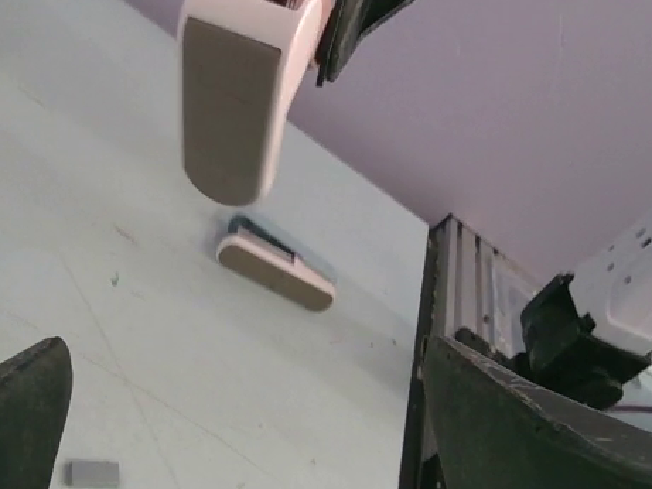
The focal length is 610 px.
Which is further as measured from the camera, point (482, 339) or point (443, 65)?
point (443, 65)

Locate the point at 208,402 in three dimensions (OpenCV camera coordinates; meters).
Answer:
(-0.077, 0.103, 0.385)

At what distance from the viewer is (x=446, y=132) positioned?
2.453ft

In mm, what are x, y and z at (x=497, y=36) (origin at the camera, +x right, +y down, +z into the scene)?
(178, -221, 683)

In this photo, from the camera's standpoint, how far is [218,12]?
129 millimetres

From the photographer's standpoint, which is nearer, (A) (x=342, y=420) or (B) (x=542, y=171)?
(A) (x=342, y=420)

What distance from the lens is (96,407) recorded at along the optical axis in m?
0.335

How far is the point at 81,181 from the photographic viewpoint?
44.6 cm

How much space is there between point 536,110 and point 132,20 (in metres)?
0.459

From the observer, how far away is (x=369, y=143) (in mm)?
769

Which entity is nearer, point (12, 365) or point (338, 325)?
point (12, 365)

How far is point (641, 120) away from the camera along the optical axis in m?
0.705

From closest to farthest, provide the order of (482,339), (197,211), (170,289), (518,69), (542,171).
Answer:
(170,289) < (197,211) < (482,339) < (518,69) < (542,171)

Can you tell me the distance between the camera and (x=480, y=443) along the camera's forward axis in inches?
4.48

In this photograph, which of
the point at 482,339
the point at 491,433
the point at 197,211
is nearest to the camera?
the point at 491,433

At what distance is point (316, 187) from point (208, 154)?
1.638 feet

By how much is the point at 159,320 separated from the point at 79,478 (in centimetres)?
12.8

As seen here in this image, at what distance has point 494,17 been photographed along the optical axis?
673mm

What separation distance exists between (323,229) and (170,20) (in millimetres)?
333

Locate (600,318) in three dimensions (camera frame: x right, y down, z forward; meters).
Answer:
(0.187, 0.052, 0.442)

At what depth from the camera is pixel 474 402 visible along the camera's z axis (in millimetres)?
117

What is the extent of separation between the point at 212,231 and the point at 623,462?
0.446 m

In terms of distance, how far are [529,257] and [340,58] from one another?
0.692 meters
